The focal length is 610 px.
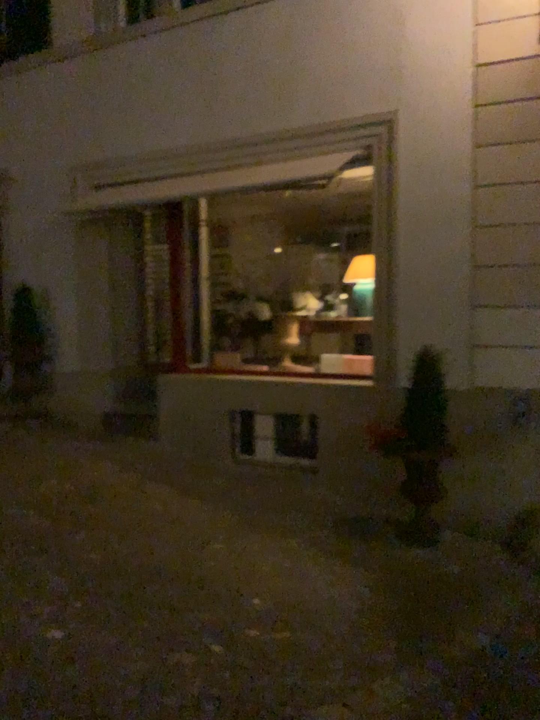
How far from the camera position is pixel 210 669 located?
2885 mm

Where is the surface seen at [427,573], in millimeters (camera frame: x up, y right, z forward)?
(-1514, 1084, 4148)

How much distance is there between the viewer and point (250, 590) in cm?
361

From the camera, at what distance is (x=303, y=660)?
3.02 m

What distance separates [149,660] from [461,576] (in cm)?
228

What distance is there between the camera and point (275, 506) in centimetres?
498

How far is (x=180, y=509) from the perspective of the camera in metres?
4.75

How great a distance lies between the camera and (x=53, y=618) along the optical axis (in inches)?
124

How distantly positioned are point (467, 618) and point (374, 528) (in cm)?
121

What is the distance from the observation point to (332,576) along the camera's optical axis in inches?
154

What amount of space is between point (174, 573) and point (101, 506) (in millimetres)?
1217

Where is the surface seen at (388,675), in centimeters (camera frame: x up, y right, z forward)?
(-159, 59, 298)

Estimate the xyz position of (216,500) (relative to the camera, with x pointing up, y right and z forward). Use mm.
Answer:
(-1222, -430, 4996)

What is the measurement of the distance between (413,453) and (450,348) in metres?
0.88

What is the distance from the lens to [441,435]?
4.57 metres

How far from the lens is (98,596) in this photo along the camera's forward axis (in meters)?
3.41
